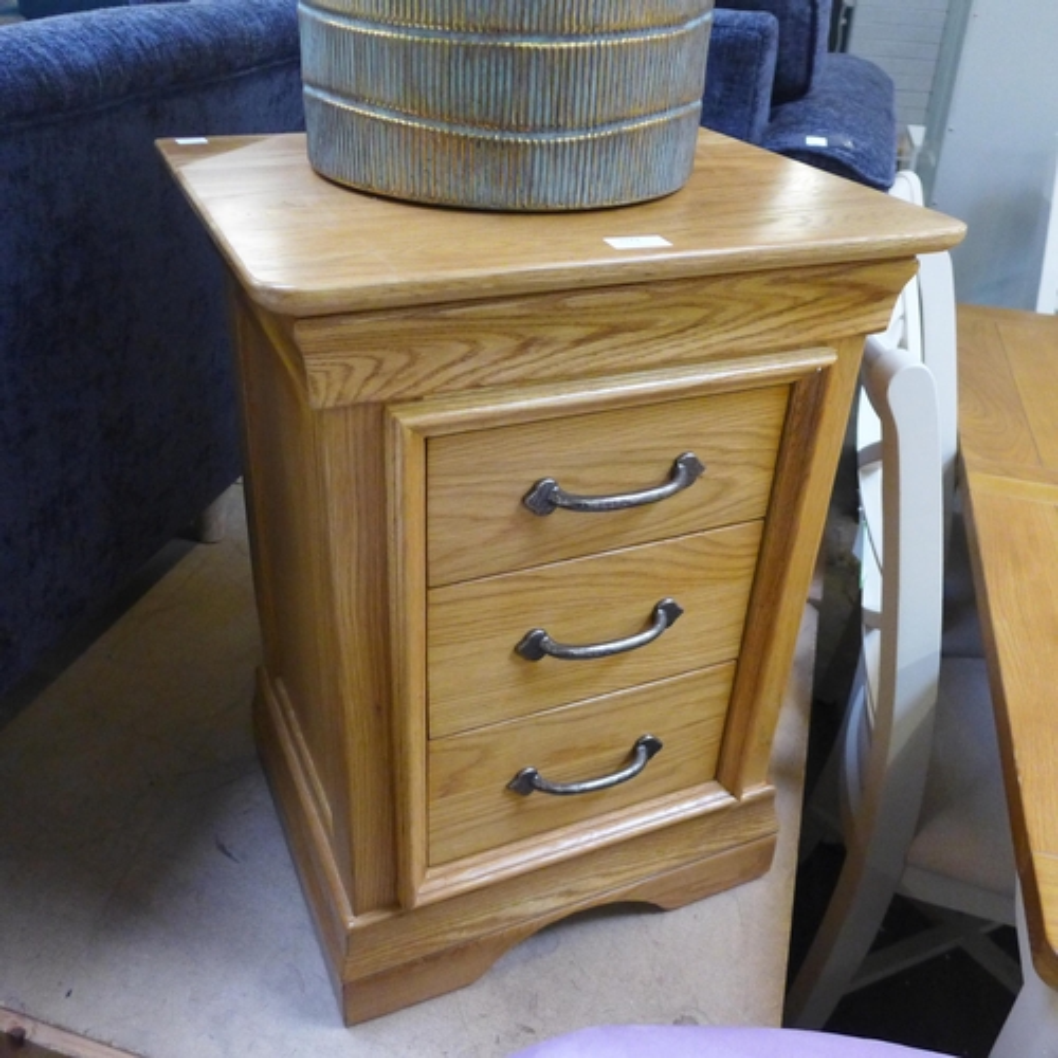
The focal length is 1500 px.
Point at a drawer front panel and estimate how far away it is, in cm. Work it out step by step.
Pixel: (595, 470)
Edges: (430, 521), (777, 436)
Apparent size = √((777 - 430)² + (521 - 436)²) = 357 px
True size ≈ 27.3 cm
Depth = focal length × true size / apparent size = 1500 × 27.3 / 357 = 114.7 cm
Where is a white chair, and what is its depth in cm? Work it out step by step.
Pixel: (913, 688)
Edges: (900, 968), (913, 180)
Apparent size = √((913 - 900)² + (968 - 180)²) = 788 px
True size ≈ 72.3 cm
Depth = focal length × true size / apparent size = 1500 × 72.3 / 788 = 137.6 cm
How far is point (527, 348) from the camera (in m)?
1.072
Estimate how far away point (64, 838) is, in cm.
145.7
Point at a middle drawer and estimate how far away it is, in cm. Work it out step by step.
Pixel: (585, 618)
Edges: (428, 673), (754, 568)
Apparent size = √((754 - 428)² + (673 - 568)²) = 342 px
True size ≈ 27.8 cm
Depth = focal length × true size / apparent size = 1500 × 27.8 / 342 = 121.9 cm
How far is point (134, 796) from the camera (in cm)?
151.3
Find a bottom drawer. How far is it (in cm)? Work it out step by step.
Pixel: (574, 760)
Edges: (430, 813), (726, 707)
Apparent size = √((726 - 430)² + (813 - 707)²) = 314 px
True size ≈ 27.1 cm
Depth = focal length × true size / apparent size = 1500 × 27.1 / 314 = 129.5 cm
